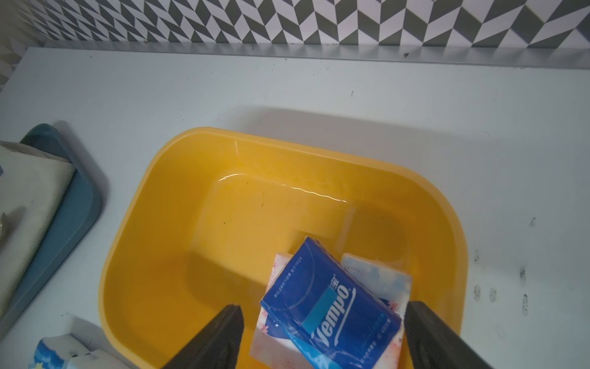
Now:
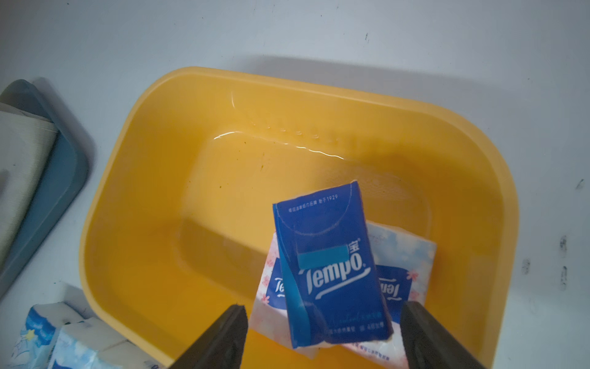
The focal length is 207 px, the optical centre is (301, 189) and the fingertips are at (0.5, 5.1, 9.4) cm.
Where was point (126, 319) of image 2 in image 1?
[138, 348]
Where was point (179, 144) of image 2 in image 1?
[189, 187]
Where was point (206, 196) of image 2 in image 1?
[211, 232]
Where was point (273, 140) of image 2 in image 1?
[272, 181]
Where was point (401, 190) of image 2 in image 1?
[383, 226]
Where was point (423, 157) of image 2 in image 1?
[396, 201]
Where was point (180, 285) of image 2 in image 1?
[185, 314]
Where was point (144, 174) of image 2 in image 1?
[158, 214]
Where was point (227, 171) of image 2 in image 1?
[231, 208]
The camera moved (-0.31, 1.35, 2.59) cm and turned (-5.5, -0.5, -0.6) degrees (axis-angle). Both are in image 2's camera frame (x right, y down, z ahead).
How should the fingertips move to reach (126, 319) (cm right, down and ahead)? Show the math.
Same point in image 1: (138, 348)
Lens distortion: small
Without the rotation = (138, 348) rotated by (5.5, 0.5, 0.6) degrees = (150, 316)
Shift in x = 150 − 126 = 24 px
Pixels from centre = 150 − 301 = -151 px
Depth = (focal length × move right − pixels from centre × move ahead) ÷ shift = (207 × (-0.31) − (-151) × 2.59) ÷ 24 = (-64.17 − (-391.09)) ÷ 24 = 326.92 ÷ 24 = 13.6 cm
Right of the camera ≈ -11.6 cm
Down from the camera ≈ 8.0 cm
Offset = (right, down, depth) − fingertips = (-11.6, 8.0, 13.6) − (0.5, 5.1, 9.4) = (-12.1, 2.9, 4.2) cm
Would the fingertips close on that exact spot? no
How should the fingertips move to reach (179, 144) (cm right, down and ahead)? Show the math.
Same point in image 1: (189, 187)
Lens distortion: small, but non-square pixels can throw off triangulation
Estimated depth ≈ 18.9 cm
Right of the camera ≈ -11.2 cm
Down from the camera ≈ -3.8 cm
Offset = (right, down, depth) − fingertips = (-11.2, -3.8, 18.9) − (0.5, 5.1, 9.4) = (-11.7, -8.9, 9.5) cm
Would the fingertips close on that exact spot? no
